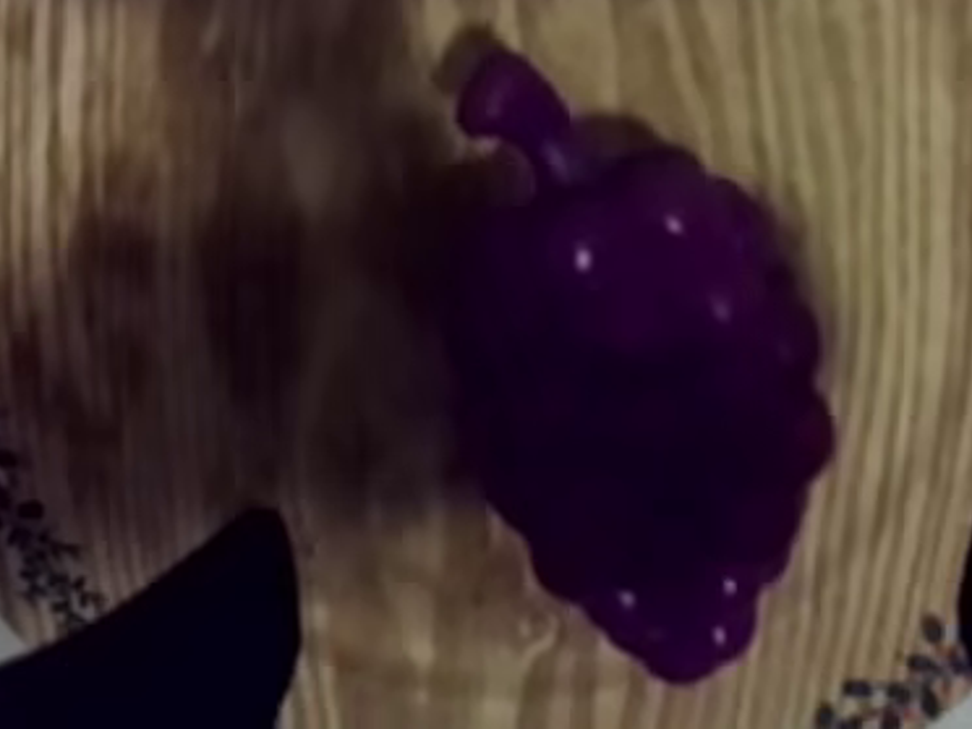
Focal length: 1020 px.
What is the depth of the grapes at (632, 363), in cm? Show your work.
True size ≈ 7.3 cm
Endpoints: (458, 381), (819, 344)
Size in pixels = √((819 - 458)² + (381 - 344)²) = 363 px
Depth = focal length · true size / size in pixels = 1020 · 7.3 / 363 = 20.5 cm
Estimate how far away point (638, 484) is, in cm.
19.6
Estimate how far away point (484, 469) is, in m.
0.207
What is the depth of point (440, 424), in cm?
23.0
